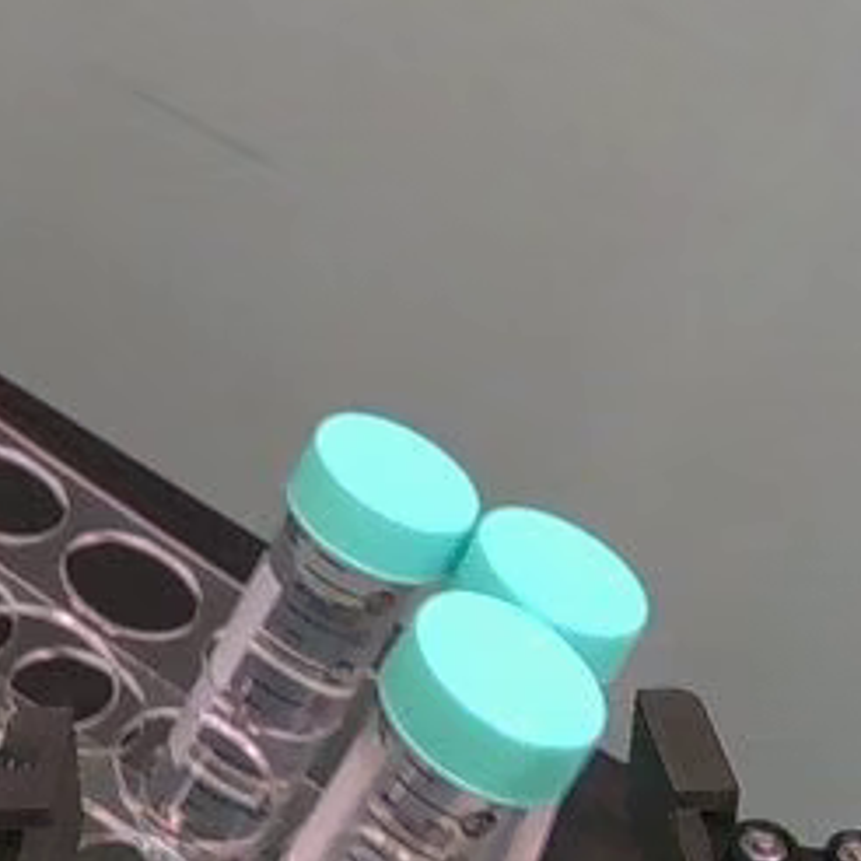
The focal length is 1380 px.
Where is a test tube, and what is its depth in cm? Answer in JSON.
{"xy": [383, 505], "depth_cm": 23.8}
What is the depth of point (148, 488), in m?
0.43
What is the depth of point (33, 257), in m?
0.86
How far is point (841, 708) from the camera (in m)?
0.76
